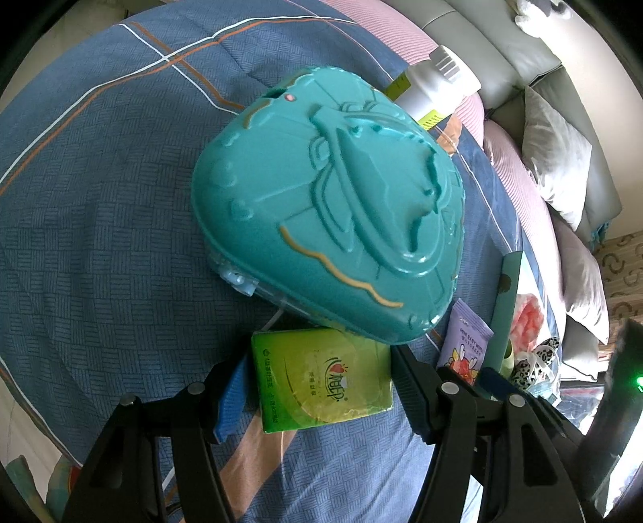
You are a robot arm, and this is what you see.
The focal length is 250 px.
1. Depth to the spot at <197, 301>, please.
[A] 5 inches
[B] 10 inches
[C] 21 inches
A
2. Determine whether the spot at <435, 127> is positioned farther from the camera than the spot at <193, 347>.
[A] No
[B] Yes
B
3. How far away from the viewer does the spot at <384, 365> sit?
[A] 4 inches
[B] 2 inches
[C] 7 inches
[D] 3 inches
A
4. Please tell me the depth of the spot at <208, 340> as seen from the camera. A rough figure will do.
5 inches.
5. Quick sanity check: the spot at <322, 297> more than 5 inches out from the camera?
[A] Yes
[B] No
B
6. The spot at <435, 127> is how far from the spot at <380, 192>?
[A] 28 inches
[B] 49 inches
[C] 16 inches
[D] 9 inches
D
